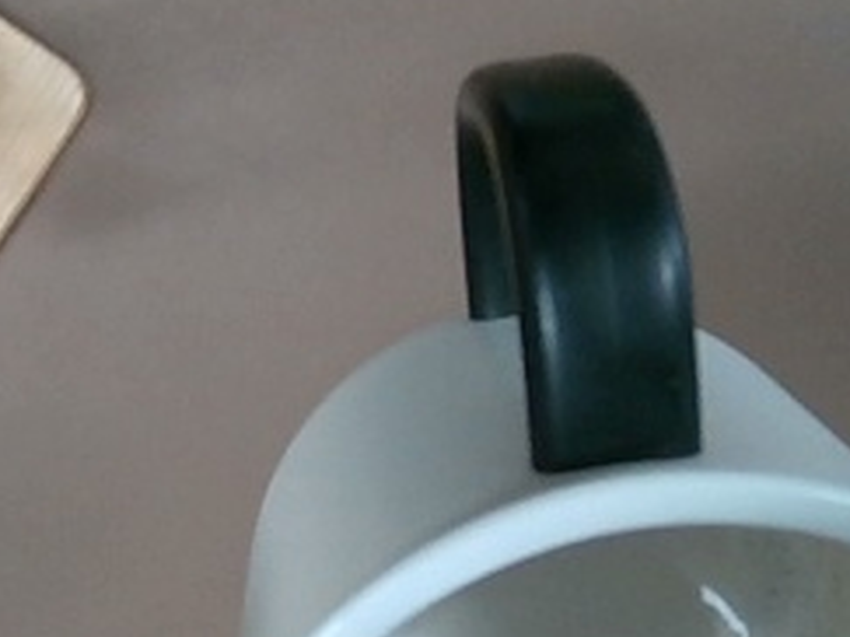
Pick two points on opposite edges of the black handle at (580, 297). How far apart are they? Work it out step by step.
Actual span ≈ 3.9 cm
Edge pixels: (556, 56), (597, 464)
Span in pixels = sqrt((597 - 556)^2 + (464 - 56)^2) = 410 px
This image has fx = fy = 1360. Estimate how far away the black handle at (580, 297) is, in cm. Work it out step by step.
Distance from the camera = focal length * actual span / span in pixels = 1360 * 3.9 / 410 = 12.9 cm
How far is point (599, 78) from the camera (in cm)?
12.9
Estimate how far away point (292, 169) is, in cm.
49.1
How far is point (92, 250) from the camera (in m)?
0.500
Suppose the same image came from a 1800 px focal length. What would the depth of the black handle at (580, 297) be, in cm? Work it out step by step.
Distance from the camera = focal length * actual span / span in pixels = 1800 * 3.9 / 410 = 17.1 cm
